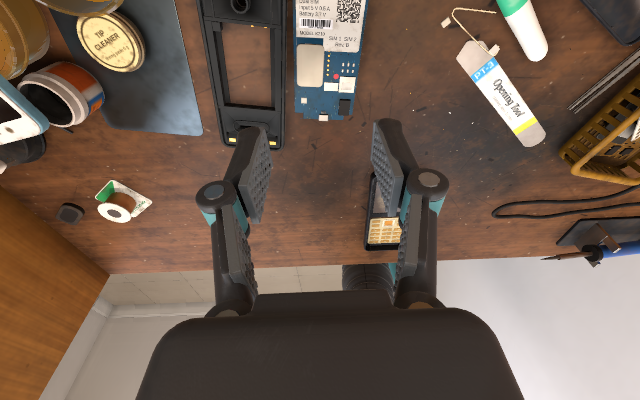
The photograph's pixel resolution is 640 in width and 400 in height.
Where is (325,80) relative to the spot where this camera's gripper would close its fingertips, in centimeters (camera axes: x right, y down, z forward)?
(0.4, -6.2, 5.3)

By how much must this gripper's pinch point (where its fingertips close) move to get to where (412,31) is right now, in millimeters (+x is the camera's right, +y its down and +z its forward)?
(58, -84, 35)

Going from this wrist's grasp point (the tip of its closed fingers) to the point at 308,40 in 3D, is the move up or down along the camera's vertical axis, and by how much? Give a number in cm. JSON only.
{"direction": "up", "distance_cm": 7.9}

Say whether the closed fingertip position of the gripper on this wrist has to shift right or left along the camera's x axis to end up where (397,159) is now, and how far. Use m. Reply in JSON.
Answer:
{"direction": "right", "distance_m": 0.031}

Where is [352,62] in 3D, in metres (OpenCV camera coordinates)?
(0.022, -0.092, 0.180)

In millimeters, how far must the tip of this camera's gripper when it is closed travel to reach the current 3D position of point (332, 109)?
84

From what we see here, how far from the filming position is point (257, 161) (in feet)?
0.39

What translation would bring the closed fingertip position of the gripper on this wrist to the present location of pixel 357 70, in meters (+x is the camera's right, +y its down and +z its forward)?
(0.025, -0.067, 0.049)

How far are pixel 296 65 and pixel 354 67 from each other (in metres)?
0.04

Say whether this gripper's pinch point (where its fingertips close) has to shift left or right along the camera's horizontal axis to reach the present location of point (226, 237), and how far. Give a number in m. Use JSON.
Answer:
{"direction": "left", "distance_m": 0.031}

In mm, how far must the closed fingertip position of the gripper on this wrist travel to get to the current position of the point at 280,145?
97

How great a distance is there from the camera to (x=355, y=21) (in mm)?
162

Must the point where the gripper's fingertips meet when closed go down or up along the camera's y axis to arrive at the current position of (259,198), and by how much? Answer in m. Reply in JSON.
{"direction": "down", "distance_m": 0.021}

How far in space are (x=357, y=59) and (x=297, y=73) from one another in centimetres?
4.1

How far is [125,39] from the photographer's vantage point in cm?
15.8

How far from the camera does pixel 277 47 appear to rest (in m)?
0.17

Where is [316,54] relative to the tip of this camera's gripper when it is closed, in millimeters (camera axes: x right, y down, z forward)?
(-3, -73, 40)

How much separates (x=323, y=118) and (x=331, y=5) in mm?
71

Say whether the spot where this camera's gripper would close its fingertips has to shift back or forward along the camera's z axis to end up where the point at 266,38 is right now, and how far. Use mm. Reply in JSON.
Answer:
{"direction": "forward", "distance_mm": 36}

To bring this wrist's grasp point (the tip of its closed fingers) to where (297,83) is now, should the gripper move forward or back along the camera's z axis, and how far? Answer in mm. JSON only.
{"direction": "forward", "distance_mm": 53}
